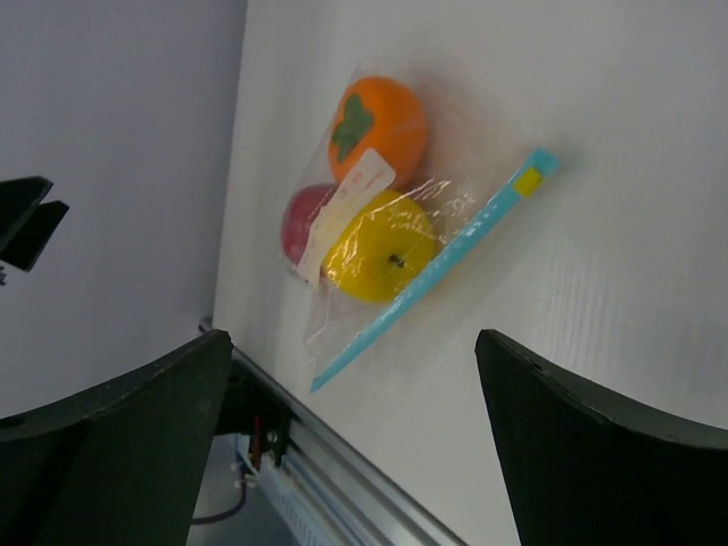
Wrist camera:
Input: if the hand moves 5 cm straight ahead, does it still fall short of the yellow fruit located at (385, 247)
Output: yes
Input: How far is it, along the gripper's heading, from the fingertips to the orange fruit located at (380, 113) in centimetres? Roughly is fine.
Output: 19 cm
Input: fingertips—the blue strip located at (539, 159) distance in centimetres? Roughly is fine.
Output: 15 cm
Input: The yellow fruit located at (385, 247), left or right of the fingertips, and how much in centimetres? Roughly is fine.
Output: 2 cm to the right
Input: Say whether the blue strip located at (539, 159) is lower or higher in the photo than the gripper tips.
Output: higher
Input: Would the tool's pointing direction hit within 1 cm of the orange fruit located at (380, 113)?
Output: no
